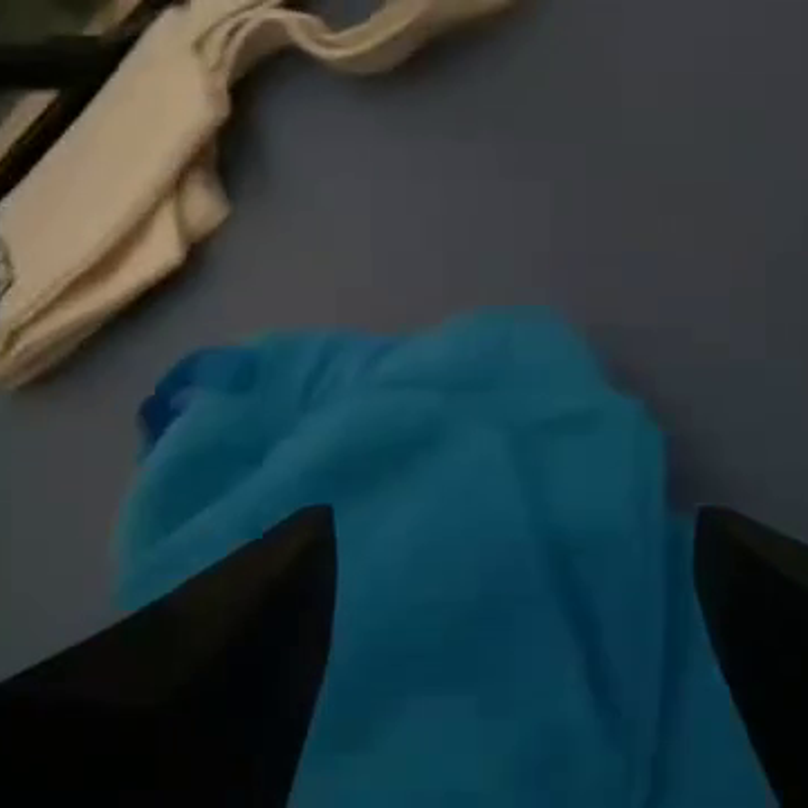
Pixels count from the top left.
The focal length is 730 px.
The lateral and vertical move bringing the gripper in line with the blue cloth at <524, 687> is 0.7 centimeters right and 6.3 centimeters down.
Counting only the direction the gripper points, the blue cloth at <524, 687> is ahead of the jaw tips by 3.8 centimeters.
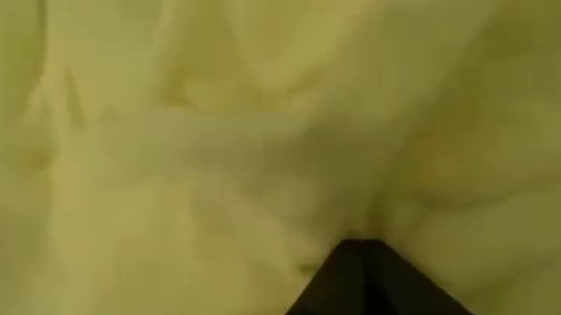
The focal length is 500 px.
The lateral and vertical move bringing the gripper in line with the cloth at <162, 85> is 4.7 centimeters left and 3.2 centimeters up.
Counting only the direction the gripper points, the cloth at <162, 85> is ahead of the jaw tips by 2.5 centimeters.
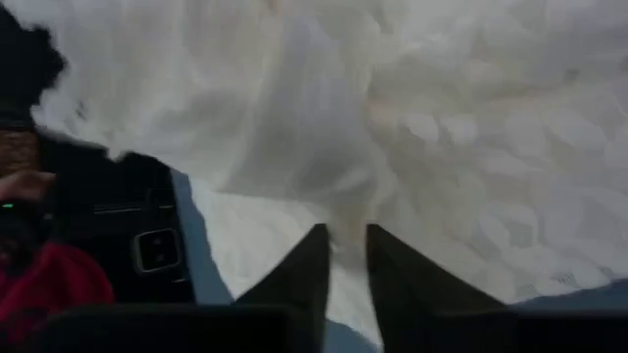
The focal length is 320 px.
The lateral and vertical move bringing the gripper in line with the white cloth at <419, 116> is 3.8 centimeters right and 3.0 centimeters up.
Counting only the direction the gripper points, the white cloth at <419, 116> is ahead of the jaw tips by 5.4 centimeters.
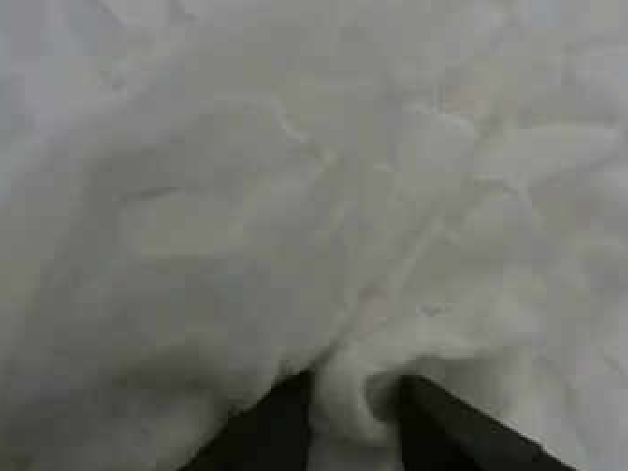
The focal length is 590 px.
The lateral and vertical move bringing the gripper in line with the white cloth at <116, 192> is 3.9 centimeters left and 4.0 centimeters up.
